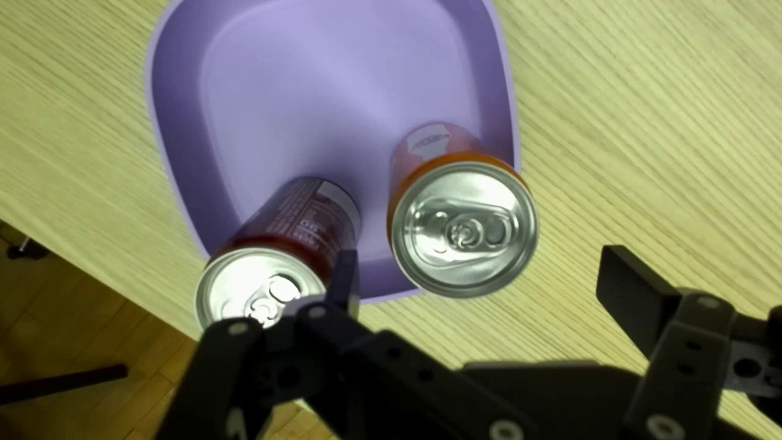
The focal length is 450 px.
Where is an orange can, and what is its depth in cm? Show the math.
Position in the image: (462, 214)
Opposite edges: (389, 205), (537, 216)
Apparent size = √((537 - 389)² + (216 - 205)²) = 148 px
Physical size ≈ 5.3 cm
Depth = focal length × physical size / apparent size = 450 × 5.3 / 148 = 16.1 cm
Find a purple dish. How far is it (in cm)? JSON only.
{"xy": [297, 83], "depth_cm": 24.8}
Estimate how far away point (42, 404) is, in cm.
123.7
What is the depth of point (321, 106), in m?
0.25
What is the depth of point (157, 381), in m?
1.20
